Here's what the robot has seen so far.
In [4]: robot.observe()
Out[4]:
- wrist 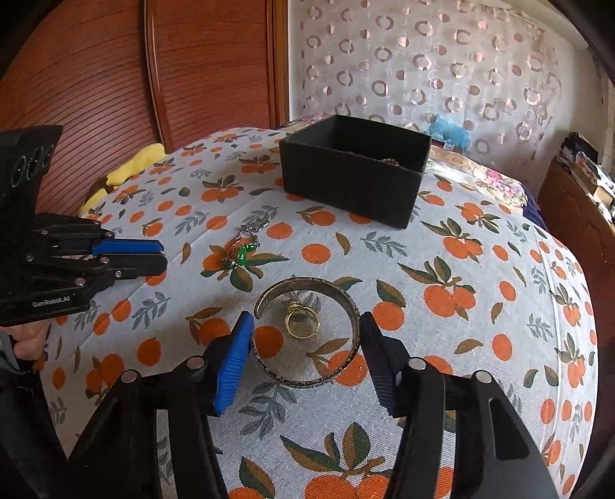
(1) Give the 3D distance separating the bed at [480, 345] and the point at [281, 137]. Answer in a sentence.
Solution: The distance from the bed at [480, 345] to the point at [281, 137] is 38.3 cm.
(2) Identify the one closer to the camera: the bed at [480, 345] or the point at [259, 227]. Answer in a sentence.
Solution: Of the point at [259, 227] and the bed at [480, 345], the one nearer the lens is the bed at [480, 345].
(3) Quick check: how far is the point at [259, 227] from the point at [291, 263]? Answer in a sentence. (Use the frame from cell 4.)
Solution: Measured in 3D, the distance from the point at [259, 227] to the point at [291, 263] is 5.0 cm.
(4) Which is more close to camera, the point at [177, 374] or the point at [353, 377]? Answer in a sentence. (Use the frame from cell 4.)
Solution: Looking at the point at [177, 374] and the point at [353, 377], the camera sits closer to the point at [177, 374].
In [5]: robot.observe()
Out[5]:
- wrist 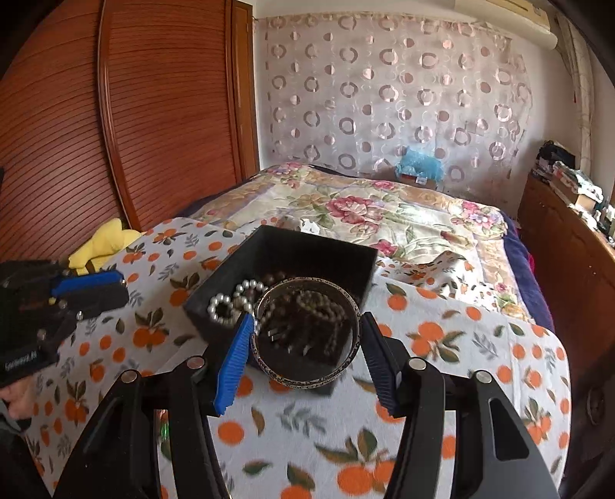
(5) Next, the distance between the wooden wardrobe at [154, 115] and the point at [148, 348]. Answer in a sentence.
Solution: Measured in 3D, the distance from the wooden wardrobe at [154, 115] to the point at [148, 348] is 92.9 cm.
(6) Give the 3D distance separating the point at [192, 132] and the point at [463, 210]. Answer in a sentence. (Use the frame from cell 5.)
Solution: The distance from the point at [192, 132] to the point at [463, 210] is 137.2 cm.
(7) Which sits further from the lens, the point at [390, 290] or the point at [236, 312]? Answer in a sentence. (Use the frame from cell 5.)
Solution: Comparing the point at [236, 312] with the point at [390, 290], the object at greater depth is the point at [390, 290].
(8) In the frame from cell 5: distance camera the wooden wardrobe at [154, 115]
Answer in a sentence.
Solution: The camera depth at the wooden wardrobe at [154, 115] is 66.9 cm.
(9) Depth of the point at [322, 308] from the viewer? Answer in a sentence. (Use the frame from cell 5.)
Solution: In camera coordinates, the point at [322, 308] has a depth of 20.8 cm.
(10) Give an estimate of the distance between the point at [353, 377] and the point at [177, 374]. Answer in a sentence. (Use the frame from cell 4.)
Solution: The distance from the point at [353, 377] to the point at [177, 374] is 8.9 cm.
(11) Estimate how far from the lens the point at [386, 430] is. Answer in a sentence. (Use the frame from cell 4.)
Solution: Looking through the camera, the point at [386, 430] is about 9.4 cm away.
